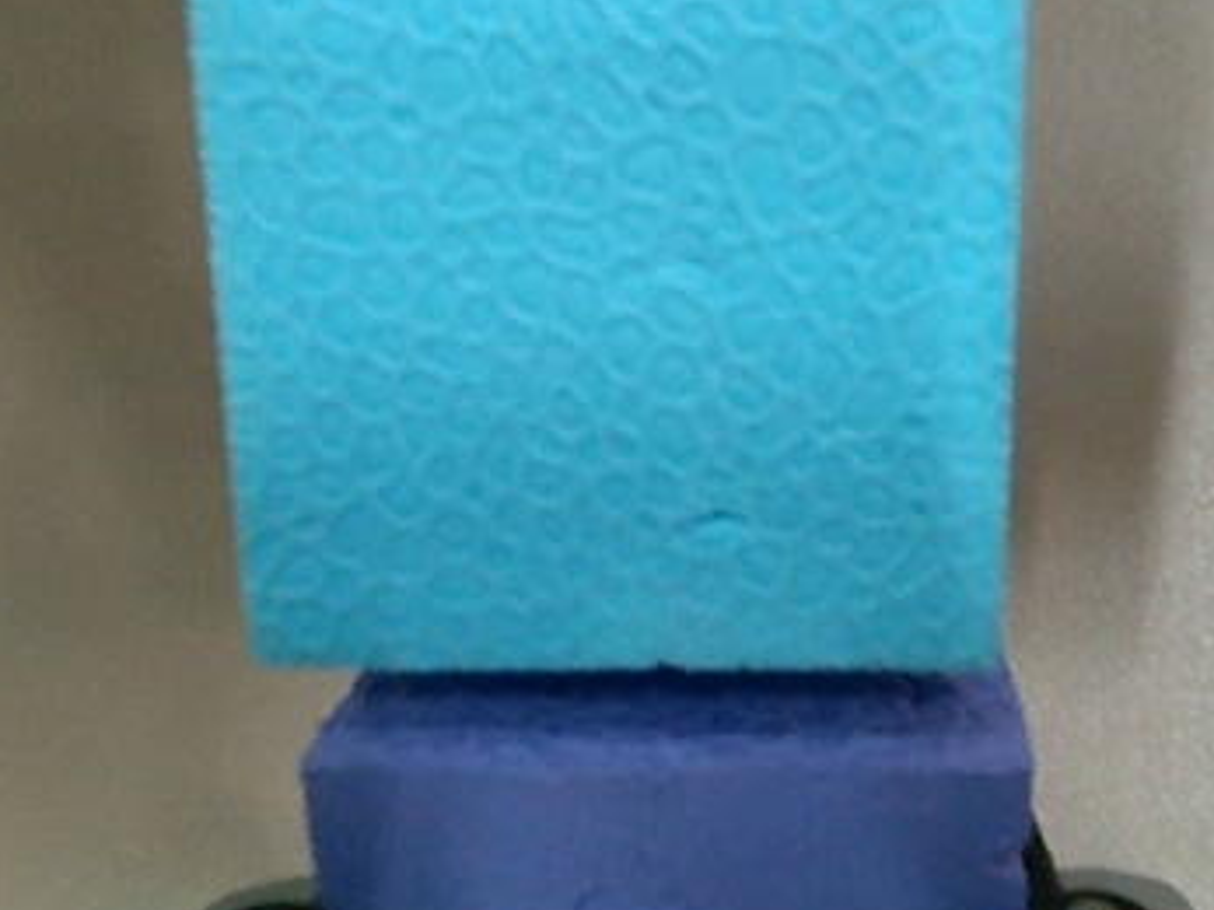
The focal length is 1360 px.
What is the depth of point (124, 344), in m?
0.173
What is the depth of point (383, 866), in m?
0.107
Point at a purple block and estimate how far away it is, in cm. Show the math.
Position in the image: (662, 901)
Edges: (323, 901), (1023, 901)
Apparent size = 1023 - 323 = 700 px
Physical size ≈ 5.6 cm
Distance from the camera = focal length · physical size / apparent size = 1360 · 5.6 / 700 = 10.9 cm
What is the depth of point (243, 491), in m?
0.102
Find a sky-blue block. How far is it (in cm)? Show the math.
Position in the image: (613, 187)
Edges: (215, 276), (1012, 276)
Apparent size = 1012 - 215 = 797 px
Physical size ≈ 5.8 cm
Distance from the camera = focal length · physical size / apparent size = 1360 · 5.8 / 797 = 9.9 cm
